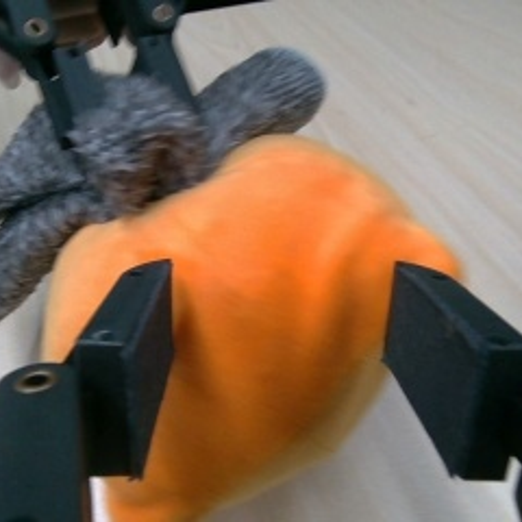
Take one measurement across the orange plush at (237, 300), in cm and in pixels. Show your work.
True size ≈ 8.3 cm
Opposite edges: (182, 195), (319, 457)
Size in pixels = √((319 - 182)² + (457 - 195)²) = 296 px
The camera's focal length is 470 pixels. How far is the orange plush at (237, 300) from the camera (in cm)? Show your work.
Distance from the camera = focal length × true size / size in pixels = 470 × 8.3 / 296 = 13.2 cm
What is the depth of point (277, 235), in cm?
12.3
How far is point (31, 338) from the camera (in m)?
0.229
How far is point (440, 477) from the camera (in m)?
0.184
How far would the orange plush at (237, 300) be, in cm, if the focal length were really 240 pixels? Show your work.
Distance from the camera = focal length × true size / size in pixels = 240 × 8.3 / 296 = 6.7 cm
